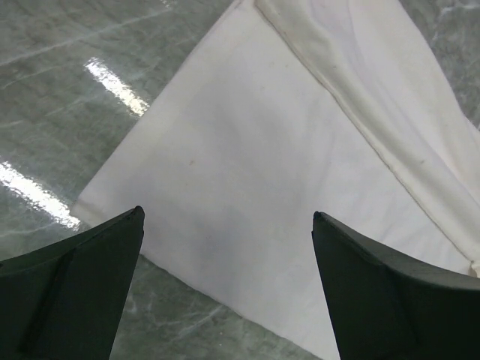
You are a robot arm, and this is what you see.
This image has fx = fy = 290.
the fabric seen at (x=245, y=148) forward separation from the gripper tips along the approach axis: 9.9 cm.
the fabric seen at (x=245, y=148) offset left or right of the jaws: Right 1.0 cm.
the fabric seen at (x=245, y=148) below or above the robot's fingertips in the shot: Above.
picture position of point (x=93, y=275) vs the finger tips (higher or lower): Lower.
